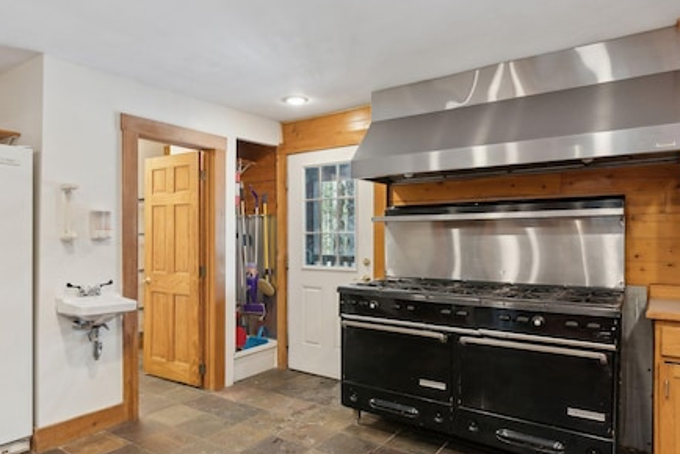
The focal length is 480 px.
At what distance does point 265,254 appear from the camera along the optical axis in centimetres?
483

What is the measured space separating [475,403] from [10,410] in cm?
272

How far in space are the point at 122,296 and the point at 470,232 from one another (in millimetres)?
2531

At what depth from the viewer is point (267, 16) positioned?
97.8 inches

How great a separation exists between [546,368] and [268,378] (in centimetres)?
250

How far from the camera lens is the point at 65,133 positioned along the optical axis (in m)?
2.91

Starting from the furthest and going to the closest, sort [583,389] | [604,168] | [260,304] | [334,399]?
[260,304] > [334,399] > [604,168] > [583,389]

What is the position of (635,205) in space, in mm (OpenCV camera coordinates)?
(1775, -117, 3087)

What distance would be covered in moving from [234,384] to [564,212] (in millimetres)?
2920

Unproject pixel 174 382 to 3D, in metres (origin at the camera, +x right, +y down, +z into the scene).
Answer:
(-1.50, 1.41, 4.10)

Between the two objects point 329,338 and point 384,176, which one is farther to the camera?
point 329,338

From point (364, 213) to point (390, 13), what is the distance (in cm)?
191

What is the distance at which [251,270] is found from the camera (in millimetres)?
4806

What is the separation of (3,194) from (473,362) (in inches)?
114

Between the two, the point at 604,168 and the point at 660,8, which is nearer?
the point at 660,8

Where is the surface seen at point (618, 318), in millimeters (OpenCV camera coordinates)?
(1362, 462, 2471)

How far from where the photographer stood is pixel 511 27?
2.74 metres

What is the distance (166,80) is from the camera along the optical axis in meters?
3.37

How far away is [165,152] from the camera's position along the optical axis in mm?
5071

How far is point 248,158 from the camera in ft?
16.6

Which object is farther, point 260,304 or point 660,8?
point 260,304

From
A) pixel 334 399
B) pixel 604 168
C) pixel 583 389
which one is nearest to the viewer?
pixel 583 389

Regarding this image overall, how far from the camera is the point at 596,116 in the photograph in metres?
2.83
